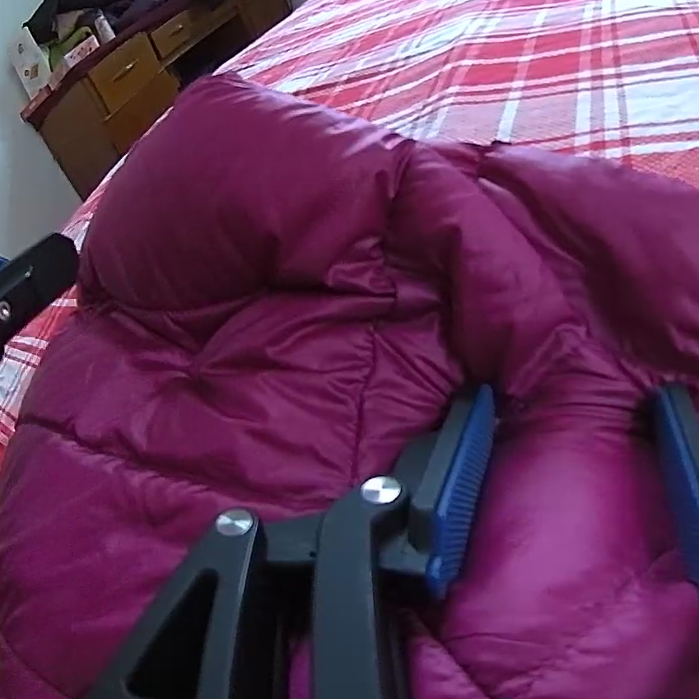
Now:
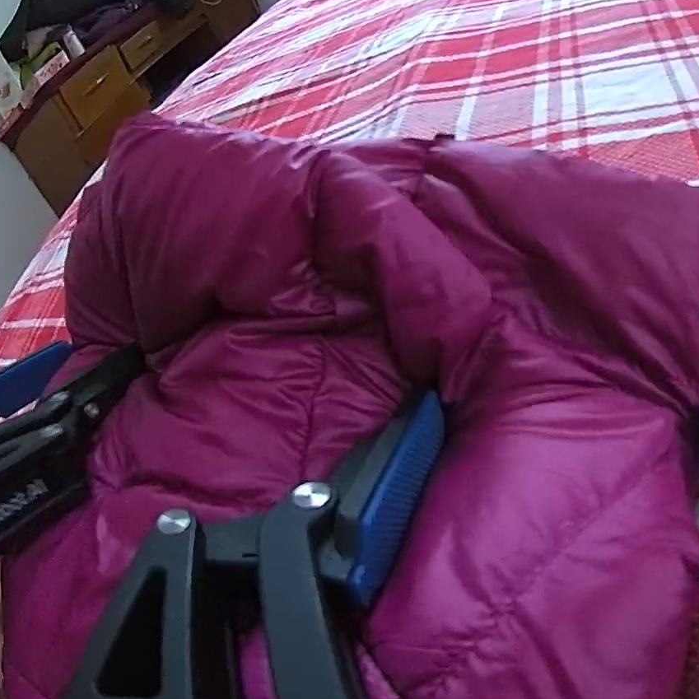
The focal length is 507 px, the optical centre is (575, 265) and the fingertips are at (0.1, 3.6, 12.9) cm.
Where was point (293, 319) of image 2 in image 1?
[351, 298]
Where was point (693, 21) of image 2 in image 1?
out of view
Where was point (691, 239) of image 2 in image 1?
out of view
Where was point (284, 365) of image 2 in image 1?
[333, 356]
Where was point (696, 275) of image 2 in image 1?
out of view
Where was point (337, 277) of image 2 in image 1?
[402, 262]
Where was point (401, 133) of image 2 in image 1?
[444, 134]
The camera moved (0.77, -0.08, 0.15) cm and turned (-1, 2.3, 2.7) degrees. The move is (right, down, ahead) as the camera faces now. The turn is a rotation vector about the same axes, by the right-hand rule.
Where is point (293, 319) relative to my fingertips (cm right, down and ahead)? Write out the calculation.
Match in image 1: (351, 298)
Lens distortion: too large to triangulate
Depth by eye ≈ 12.8 cm
Right of the camera ≈ -8.1 cm
Down from the camera ≈ 1.5 cm
From the fingertips = (right, down, depth) − fingertips = (-8.1, 1.5, 12.8) − (0.1, 3.6, 12.9) = (-8.2, -2.1, -0.1) cm
Would closing now pinch that exact spot? no
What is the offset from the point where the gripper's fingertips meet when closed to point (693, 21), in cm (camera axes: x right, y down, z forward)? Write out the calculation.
Match in image 1: out of view, so can't triangulate
Depth by eye ≈ 28.5 cm
Right of the camera ≈ 7.4 cm
Down from the camera ≈ -15.3 cm
From the fingertips = (right, down, depth) − fingertips = (7.4, -15.3, 28.5) − (0.1, 3.6, 12.9) = (7.3, -18.9, 15.6) cm
Would closing now pinch that exact spot? no
